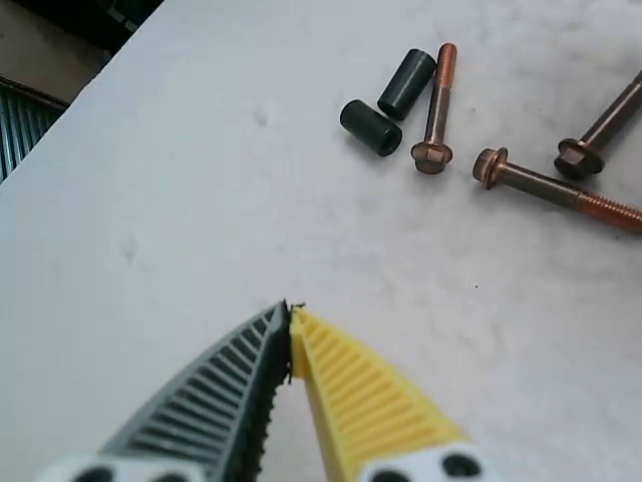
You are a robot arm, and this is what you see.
what is distance of the sleeves at (390, 100) to the camera
Use meters. 0.256
Need depth of the point at (529, 466) from the camera. Use meters. 0.181
Out of the point at (331, 421) and the point at (408, 88), which one is the farther away? point at (408, 88)
the depth at the point at (202, 382)? Use meters. 0.098
Give the depth of the point at (440, 155) relative to the camera. Use meters. 0.230
